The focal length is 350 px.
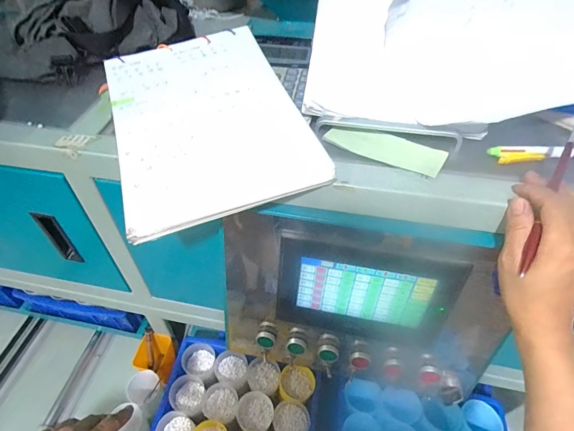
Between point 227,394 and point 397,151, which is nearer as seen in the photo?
point 397,151

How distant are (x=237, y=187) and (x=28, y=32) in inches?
23.37

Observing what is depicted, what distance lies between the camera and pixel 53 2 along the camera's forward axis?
2.014ft

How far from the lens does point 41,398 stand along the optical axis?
787 millimetres

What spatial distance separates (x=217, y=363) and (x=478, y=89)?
596 millimetres

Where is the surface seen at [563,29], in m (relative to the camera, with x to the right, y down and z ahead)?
(0.299, -0.202, 0.405)

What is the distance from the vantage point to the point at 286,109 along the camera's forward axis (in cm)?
41.0

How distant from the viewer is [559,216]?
12.65 inches

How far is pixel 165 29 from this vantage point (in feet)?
1.922

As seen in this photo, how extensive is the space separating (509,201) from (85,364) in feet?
2.878

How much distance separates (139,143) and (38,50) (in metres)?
0.438

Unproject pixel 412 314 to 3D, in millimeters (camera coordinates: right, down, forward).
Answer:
(150, 120, 438)

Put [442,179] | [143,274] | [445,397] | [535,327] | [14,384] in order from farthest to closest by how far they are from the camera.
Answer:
[14,384]
[143,274]
[445,397]
[442,179]
[535,327]

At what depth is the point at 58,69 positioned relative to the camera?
1.670ft

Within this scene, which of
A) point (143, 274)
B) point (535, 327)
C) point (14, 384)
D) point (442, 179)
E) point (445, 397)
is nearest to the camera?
point (535, 327)

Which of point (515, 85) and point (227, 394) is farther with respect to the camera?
point (227, 394)

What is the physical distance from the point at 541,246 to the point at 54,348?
3.229ft

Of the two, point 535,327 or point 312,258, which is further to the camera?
point 312,258

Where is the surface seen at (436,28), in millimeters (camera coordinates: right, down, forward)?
(169, -213, 415)

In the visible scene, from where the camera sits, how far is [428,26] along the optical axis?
41.5 cm

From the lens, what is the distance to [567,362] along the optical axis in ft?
1.010

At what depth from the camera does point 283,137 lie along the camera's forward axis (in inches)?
15.19

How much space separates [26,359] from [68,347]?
98 millimetres
